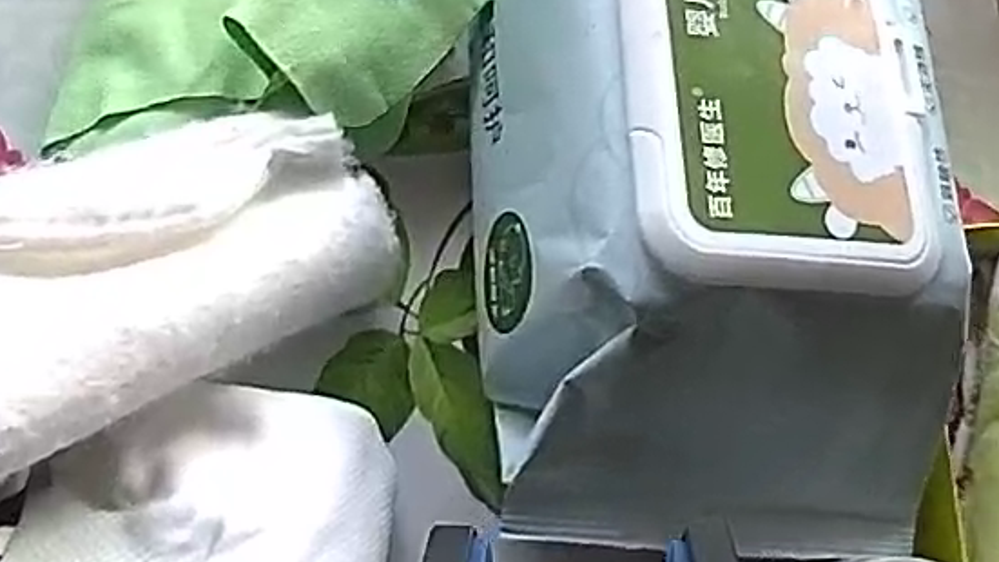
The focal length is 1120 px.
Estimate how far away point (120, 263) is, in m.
0.185
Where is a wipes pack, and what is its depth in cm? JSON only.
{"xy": [720, 252], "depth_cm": 19.4}
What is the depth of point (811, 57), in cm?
21.3
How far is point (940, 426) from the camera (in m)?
0.229
